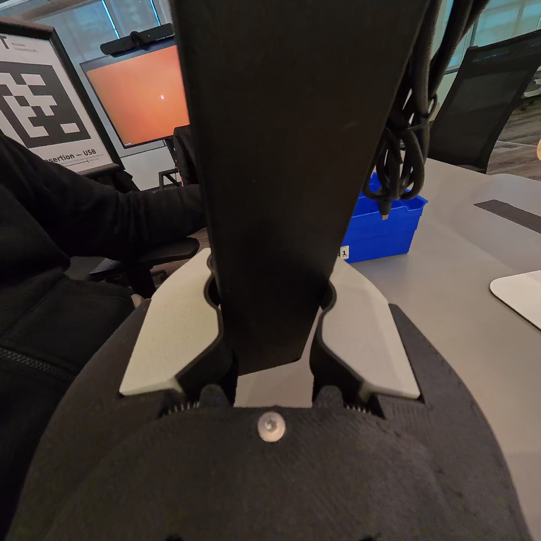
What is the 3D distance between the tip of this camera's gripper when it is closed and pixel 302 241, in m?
0.067

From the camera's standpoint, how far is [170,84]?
2.963 meters

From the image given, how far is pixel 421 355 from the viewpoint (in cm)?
7.0

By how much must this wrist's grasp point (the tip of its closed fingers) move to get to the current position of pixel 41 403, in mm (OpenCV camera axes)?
(-212, 133, 66)

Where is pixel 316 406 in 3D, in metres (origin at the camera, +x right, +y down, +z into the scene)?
(0.011, 0.034, 0.056)

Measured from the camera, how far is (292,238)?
7.5 cm

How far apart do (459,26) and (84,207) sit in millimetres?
476

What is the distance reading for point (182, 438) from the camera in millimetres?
47

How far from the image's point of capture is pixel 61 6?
3315 mm

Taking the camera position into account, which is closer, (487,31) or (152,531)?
(152,531)

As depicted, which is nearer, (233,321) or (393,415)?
(393,415)

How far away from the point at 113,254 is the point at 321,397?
0.517 metres

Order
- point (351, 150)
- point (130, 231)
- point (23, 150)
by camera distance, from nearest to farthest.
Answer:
point (351, 150), point (23, 150), point (130, 231)

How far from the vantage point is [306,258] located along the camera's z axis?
8.3 centimetres

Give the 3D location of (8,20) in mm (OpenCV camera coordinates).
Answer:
(-537, -511, 465)

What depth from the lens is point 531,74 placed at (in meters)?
0.785

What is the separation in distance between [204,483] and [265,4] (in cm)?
8.4

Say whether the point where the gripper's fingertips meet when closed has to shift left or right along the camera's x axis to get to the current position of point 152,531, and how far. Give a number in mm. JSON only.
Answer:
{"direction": "left", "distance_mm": 20}

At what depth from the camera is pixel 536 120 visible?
10.754 feet

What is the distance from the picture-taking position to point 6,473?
185 mm

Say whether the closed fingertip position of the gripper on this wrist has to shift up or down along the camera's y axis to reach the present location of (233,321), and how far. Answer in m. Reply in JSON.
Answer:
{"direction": "down", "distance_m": 0.032}

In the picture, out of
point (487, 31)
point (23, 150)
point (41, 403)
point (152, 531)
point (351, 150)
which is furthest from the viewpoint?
point (487, 31)

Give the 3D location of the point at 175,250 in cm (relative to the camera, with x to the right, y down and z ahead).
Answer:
(-20.3, -4.2, 48.3)

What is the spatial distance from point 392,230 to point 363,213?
7.68 inches

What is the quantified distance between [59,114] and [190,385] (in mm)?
802

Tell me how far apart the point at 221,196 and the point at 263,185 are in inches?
0.44
